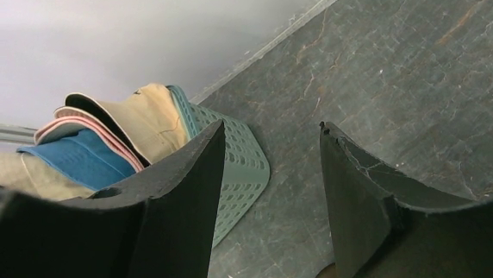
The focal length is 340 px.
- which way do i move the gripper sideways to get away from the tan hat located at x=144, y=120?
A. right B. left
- A. right
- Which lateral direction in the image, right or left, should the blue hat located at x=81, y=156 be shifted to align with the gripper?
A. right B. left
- A. right
